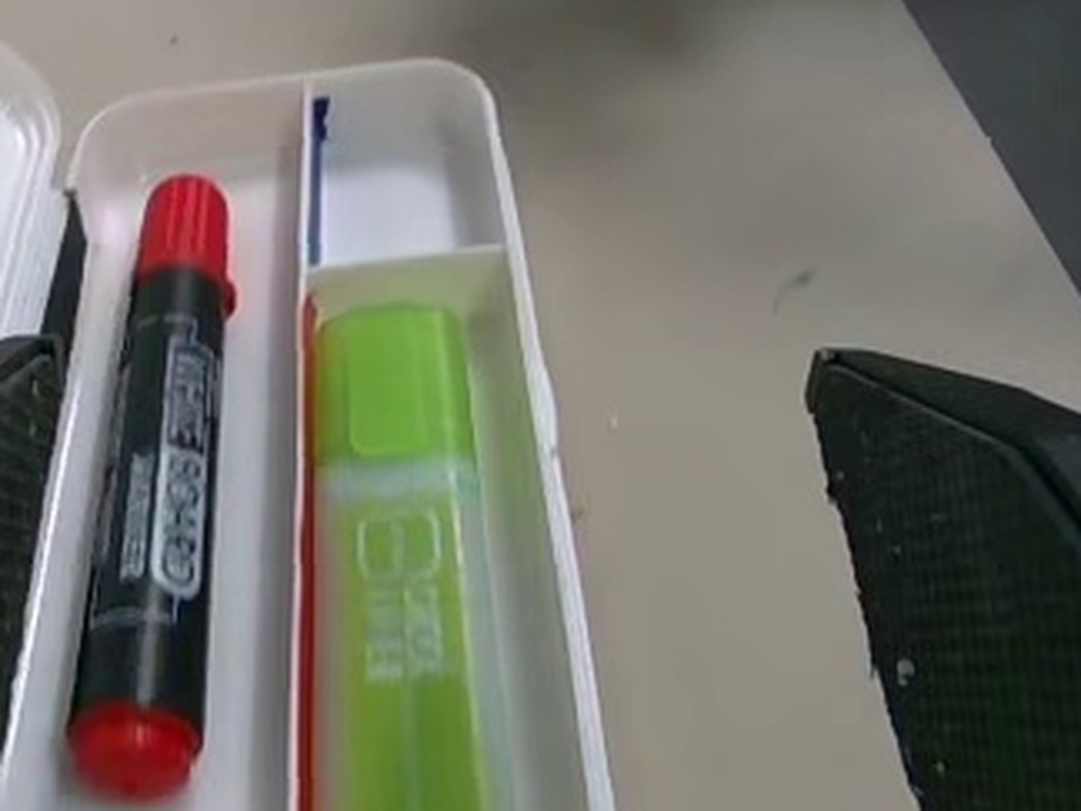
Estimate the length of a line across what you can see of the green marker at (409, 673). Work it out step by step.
Real span ≈ 2.5 cm
Edges: (322, 675), (496, 673)
Span in the image = sqrt((496 - 322)^2 + (675 - 673)^2) = 174 px
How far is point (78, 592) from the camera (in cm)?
21.8
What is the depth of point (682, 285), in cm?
24.3
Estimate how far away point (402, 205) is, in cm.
26.6
